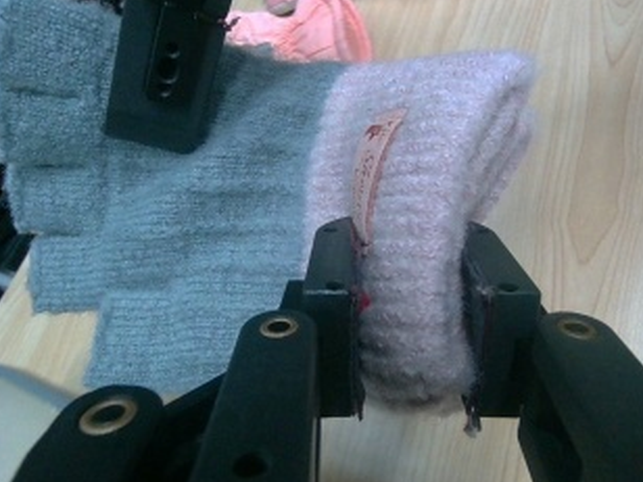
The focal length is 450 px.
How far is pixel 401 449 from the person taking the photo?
0.22m

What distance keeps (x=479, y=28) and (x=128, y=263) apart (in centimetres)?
28.7

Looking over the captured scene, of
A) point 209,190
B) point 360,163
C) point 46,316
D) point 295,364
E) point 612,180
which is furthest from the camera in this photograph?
point 46,316

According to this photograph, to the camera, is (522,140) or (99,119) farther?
(99,119)

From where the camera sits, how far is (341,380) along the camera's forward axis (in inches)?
3.06

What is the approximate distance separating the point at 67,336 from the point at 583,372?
402 millimetres

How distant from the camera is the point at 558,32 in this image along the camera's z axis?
27.9 cm

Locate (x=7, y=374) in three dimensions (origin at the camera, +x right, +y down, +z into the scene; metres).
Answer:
(-0.159, 0.068, 0.242)

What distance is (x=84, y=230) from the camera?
0.16m

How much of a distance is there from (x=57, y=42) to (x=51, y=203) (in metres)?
0.05

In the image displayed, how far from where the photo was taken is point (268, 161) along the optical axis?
0.14 m

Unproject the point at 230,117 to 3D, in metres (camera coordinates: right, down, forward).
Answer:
(-0.030, -0.041, 0.153)

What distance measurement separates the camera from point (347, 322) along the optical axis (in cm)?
7.5

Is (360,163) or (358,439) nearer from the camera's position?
(360,163)

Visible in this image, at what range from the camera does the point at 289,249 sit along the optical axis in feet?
0.42

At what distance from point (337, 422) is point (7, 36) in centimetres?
21.0

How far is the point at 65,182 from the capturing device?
15.8 centimetres

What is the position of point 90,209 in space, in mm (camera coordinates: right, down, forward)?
(-78, -11, 160)

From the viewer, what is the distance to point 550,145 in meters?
0.25

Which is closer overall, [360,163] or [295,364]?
[295,364]

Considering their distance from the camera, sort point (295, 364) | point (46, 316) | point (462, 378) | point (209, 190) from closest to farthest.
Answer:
point (295, 364), point (462, 378), point (209, 190), point (46, 316)

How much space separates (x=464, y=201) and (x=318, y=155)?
51 millimetres

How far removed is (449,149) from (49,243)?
138mm
